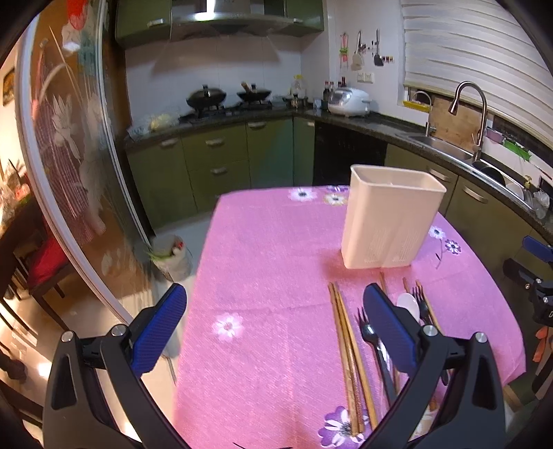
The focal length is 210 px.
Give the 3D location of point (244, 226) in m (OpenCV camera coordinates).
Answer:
(-0.062, -0.001, 0.435)

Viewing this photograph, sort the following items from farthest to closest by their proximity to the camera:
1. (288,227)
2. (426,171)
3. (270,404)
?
(426,171), (288,227), (270,404)

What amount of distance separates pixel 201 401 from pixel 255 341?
107 millimetres

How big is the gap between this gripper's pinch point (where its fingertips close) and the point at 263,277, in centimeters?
20.2

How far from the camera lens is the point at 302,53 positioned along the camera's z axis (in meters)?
1.661

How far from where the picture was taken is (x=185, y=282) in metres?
1.186

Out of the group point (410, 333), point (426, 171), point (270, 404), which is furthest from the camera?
point (426, 171)

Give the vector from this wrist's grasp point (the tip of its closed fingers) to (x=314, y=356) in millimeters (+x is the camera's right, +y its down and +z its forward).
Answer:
(48, 123, 89)

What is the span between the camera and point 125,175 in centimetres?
109.4

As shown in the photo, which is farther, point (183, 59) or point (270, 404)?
point (183, 59)

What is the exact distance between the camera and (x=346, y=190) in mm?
549

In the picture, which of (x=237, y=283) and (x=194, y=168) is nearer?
(x=237, y=283)

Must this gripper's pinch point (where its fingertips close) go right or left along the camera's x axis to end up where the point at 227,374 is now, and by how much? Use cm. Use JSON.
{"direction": "left", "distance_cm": 5.5}

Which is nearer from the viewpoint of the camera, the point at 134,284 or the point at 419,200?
the point at 419,200

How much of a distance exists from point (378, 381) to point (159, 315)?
0.819 feet

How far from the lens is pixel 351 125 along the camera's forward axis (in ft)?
3.443

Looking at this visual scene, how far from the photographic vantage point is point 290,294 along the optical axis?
11.83 inches

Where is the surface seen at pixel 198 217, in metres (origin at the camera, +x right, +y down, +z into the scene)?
(-0.603, -0.076, 1.623)

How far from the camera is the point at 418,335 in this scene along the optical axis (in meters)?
0.061

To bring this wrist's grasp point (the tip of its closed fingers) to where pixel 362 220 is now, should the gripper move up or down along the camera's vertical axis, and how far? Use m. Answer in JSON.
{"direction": "up", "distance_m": 0.043}

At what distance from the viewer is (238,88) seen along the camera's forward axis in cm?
165.4

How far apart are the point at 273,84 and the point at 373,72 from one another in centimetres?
98.9

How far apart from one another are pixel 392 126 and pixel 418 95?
0.416 metres

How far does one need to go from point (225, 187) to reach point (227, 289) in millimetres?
1386

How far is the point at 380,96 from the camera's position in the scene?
1277mm

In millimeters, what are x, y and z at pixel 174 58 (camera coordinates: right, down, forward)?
(-853, -1436, 1235)

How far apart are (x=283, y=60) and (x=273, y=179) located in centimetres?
128.8
